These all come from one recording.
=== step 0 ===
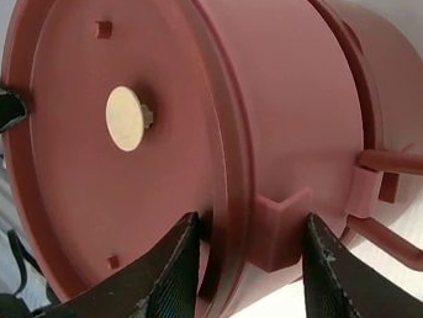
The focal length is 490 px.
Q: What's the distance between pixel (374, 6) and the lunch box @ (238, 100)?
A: 18.4cm
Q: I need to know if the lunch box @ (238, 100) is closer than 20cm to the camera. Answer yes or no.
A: yes
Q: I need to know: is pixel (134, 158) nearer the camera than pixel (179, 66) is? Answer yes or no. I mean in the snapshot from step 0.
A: no
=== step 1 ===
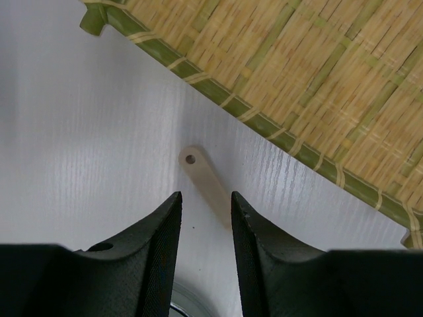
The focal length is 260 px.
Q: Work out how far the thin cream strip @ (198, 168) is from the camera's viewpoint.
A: 15.9cm
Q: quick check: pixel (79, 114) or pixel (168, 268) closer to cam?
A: pixel (168, 268)
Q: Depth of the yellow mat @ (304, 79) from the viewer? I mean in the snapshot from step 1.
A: 13.9cm
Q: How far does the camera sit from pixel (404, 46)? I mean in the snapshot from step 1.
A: 13.3cm
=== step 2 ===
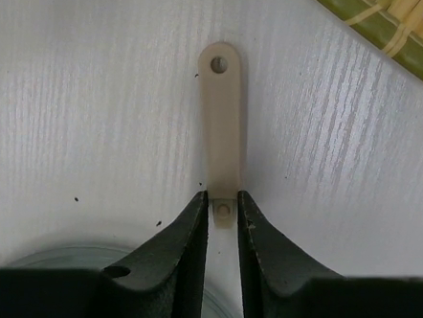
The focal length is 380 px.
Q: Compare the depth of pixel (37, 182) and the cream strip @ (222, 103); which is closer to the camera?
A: the cream strip @ (222, 103)
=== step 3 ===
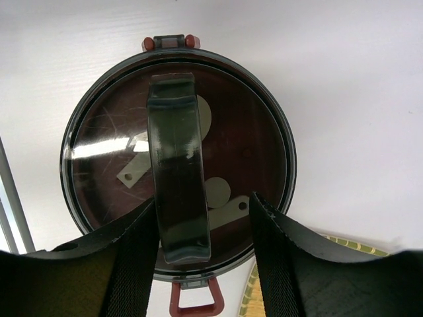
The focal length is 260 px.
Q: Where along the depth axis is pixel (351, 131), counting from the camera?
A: 34.9cm
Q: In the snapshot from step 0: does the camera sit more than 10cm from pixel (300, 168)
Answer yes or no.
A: yes
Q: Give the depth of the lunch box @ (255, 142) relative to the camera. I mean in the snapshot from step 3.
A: 16.7cm
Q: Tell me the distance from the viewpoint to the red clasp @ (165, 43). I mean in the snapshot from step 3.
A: 14.7cm
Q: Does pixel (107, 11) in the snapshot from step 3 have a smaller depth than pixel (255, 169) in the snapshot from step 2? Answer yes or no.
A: no
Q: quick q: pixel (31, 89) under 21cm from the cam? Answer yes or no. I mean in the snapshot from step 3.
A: no
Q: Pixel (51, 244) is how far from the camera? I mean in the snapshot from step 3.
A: 33.9cm
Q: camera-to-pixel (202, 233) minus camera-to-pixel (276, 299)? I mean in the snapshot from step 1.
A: 11.5cm
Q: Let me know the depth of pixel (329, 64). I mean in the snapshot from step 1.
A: 13.7cm
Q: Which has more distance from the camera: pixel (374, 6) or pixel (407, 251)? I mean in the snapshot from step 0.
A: pixel (374, 6)
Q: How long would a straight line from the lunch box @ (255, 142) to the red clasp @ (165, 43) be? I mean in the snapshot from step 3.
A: 8.0cm
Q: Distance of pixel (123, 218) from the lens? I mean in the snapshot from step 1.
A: 17.2cm
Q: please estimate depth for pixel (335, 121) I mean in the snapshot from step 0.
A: 14.7cm
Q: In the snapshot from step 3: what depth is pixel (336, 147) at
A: 35.0cm
